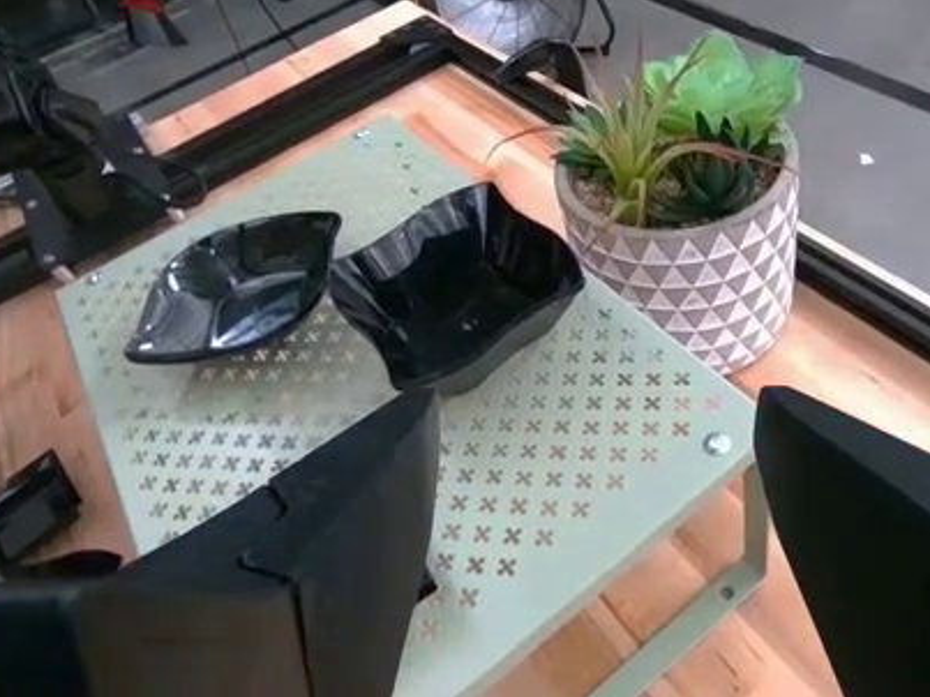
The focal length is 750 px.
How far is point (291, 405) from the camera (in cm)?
32.0
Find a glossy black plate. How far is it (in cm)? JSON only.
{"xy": [455, 289], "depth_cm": 33.6}
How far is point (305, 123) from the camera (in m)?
0.733
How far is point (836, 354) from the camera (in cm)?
44.4
